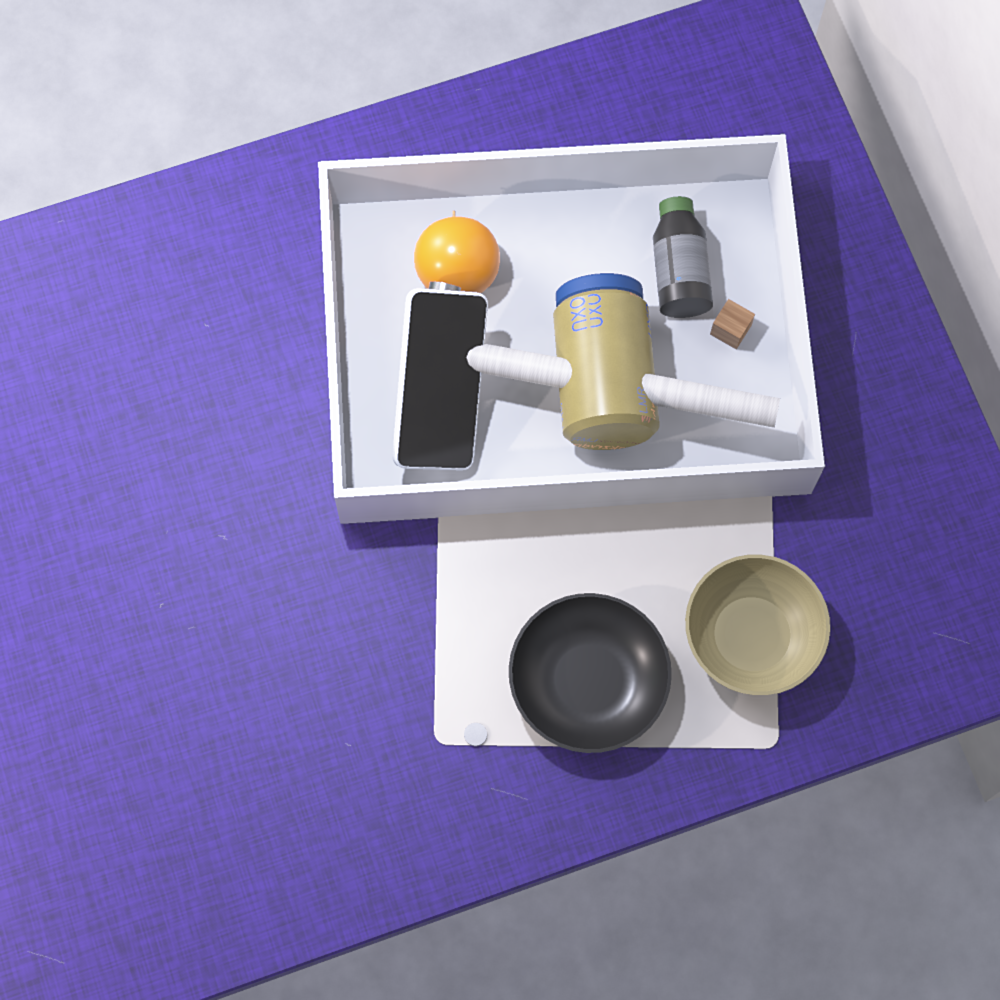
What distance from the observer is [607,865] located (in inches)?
95.51

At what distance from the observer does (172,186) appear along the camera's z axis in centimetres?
190.5

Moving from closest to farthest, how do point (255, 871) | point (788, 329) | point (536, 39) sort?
point (255, 871)
point (788, 329)
point (536, 39)

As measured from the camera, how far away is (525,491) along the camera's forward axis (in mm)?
1762

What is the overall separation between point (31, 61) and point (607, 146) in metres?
1.146

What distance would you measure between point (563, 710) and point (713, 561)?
181mm

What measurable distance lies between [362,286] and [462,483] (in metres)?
0.233

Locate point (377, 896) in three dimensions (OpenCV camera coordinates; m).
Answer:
(-0.098, 0.318, 1.722)

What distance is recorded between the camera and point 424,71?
2.719 m

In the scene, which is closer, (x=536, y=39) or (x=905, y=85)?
(x=905, y=85)

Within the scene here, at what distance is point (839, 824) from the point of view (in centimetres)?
244.1

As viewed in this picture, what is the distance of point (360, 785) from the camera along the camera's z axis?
1749 mm

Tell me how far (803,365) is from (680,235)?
16.1 cm

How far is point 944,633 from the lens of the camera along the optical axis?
70.46 inches

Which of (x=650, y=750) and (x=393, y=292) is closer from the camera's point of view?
(x=650, y=750)

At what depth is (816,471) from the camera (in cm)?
176.4

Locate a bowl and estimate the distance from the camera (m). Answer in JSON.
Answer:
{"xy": [757, 624], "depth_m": 1.785}

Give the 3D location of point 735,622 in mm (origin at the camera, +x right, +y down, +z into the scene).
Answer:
(196, 102, 1785)

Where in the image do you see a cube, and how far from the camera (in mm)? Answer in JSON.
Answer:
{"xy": [732, 324], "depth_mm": 1838}
